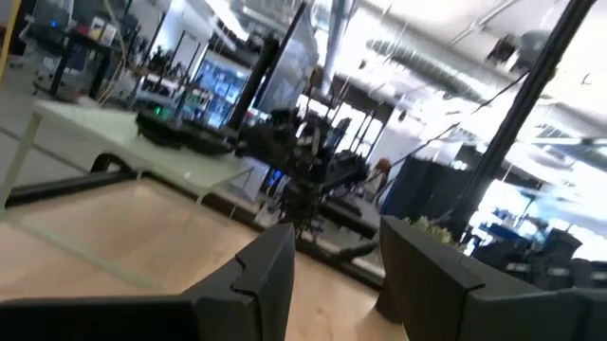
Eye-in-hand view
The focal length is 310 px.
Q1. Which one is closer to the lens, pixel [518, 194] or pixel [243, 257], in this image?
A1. The closer one is pixel [243, 257].

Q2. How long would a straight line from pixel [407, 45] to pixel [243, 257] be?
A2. That's roughly 4.37 metres.

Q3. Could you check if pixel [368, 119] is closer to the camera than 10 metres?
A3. yes

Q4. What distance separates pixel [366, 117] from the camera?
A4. 4.87 metres.

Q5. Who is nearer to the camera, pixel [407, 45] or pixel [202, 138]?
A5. The nearer one is pixel [202, 138].

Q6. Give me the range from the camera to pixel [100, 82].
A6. It's roughly 4.00 metres from the lens.

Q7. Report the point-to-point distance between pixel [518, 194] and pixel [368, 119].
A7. I get 2.62 metres.

